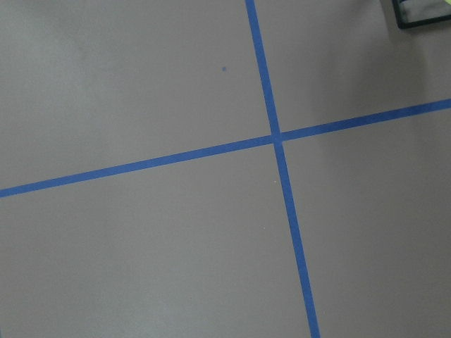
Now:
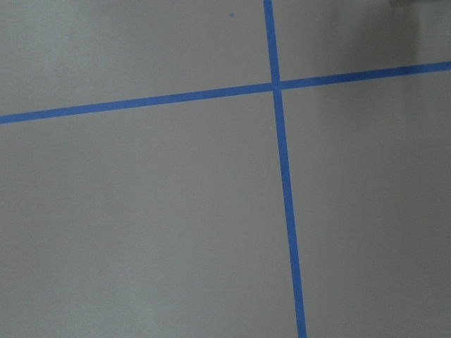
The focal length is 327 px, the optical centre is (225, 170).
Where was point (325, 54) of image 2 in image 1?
[326, 100]
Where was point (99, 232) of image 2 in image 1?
[110, 298]
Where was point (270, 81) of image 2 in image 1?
[269, 133]
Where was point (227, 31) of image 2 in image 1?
[221, 86]
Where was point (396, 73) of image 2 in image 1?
[404, 114]
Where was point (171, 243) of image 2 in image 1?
[183, 307]
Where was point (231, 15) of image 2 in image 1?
[224, 69]
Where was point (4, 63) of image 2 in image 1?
[8, 137]
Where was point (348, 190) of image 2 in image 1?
[363, 242]
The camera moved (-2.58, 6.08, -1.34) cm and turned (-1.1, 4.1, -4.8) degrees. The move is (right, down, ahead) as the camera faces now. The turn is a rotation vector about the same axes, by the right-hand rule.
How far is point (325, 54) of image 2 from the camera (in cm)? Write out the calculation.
Match in image 1: (326, 100)
Lens distortion: small
Without the rotation = (326, 100) rotated by (1.1, -4.1, 4.8) degrees = (307, 102)
Shift in y = 102 - 54 = 48 px
Pixels from centre = 102 - 170 = -68 px
Depth = (focal length * move down - pixels from centre * move ahead) / shift = (327 * 6.08 - (-68) * (-1.34)) / 48 = (1988.16 - 91.12) / 48 = 1897.04 / 48 = 39.5 cm
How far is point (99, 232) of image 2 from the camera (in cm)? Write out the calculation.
Match in image 1: (110, 298)
Lens distortion: small
Without the rotation = (110, 298) rotated by (1.1, -4.1, 4.8) degrees = (74, 283)
Shift in y = 283 - 232 = 51 px
Pixels from centre = 283 - 170 = 113 px
Depth = (focal length * move down - pixels from centre * move ahead) / shift = (327 * 6.08 - 113 * (-1.34)) / 51 = (1988.16 - (-151.42)) / 51 = 2139.58 / 51 = 42.0 cm
